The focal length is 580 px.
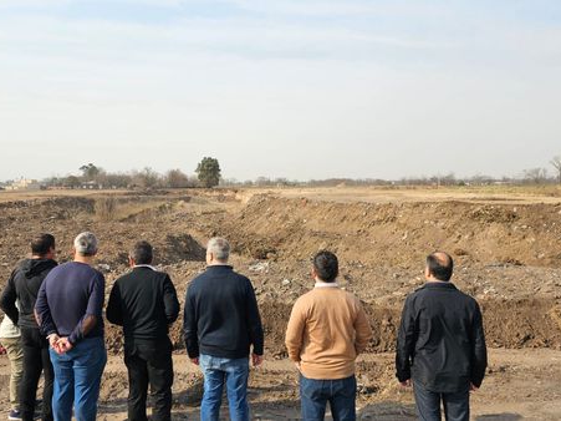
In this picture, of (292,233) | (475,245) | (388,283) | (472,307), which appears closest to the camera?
(472,307)

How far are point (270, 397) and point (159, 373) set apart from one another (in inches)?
78.7

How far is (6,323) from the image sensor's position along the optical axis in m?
5.79

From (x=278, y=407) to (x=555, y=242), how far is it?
16.4 m

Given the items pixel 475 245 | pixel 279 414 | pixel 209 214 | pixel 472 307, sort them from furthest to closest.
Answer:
pixel 209 214
pixel 475 245
pixel 279 414
pixel 472 307

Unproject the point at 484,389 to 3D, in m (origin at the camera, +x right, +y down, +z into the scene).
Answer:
(2.43, 2.13, 7.01)

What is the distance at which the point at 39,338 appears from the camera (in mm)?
5323

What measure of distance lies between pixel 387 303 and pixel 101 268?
786 centimetres

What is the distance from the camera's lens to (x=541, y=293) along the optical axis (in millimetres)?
11631

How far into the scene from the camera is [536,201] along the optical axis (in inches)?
1145

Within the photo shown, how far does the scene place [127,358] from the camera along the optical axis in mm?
5183

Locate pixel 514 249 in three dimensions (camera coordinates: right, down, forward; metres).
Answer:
(8.06, 1.35, 20.34)

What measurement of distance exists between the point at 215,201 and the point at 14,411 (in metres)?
57.0

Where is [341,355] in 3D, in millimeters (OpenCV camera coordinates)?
(457, 1090, 4389)

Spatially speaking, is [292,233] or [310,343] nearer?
[310,343]

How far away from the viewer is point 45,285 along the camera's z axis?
498cm

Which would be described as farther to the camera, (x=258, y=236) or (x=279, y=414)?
(x=258, y=236)

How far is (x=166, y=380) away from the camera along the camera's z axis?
16.8 ft

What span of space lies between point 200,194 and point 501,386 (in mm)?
65772

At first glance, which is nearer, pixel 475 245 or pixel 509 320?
pixel 509 320

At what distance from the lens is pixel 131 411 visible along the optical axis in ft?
17.2

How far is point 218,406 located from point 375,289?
744 centimetres

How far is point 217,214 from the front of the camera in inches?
1805
